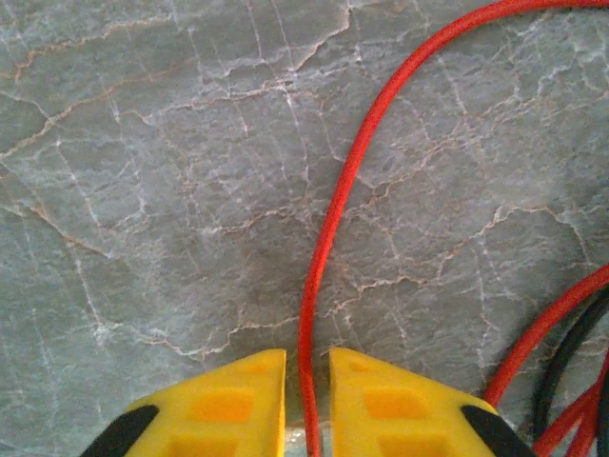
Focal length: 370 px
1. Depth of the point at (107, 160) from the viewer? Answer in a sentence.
The estimated depth of the point at (107, 160) from the camera is 9.1 centimetres.
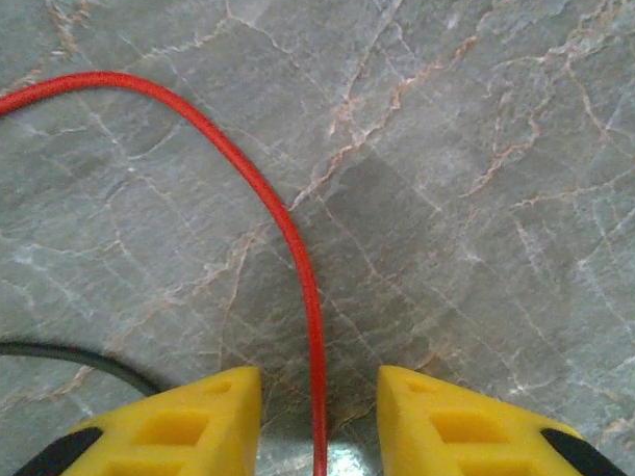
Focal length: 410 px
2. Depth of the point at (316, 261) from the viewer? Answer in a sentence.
The estimated depth of the point at (316, 261) from the camera is 9.5 centimetres.
